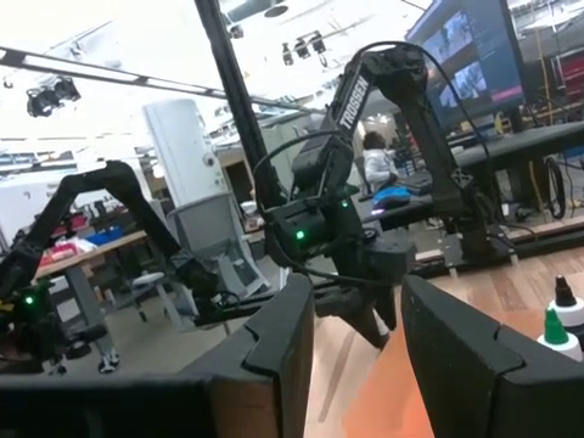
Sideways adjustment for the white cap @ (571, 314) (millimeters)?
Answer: It comes to 195mm to the right.
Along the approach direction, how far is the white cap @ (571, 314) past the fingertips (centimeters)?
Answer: Something like 17.9cm.
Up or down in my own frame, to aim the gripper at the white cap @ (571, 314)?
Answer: It's down.
